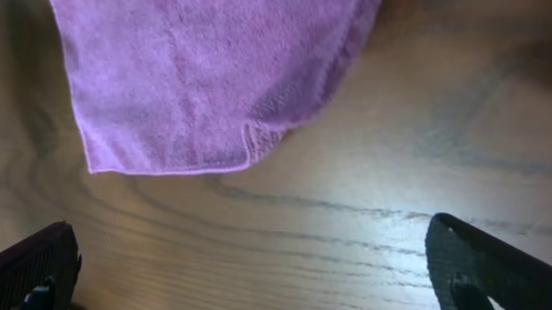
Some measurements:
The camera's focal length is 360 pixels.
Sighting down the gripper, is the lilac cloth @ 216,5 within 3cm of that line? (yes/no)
no
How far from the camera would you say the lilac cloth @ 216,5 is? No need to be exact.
21cm
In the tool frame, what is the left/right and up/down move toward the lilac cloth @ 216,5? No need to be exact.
2cm to the left, 4cm up
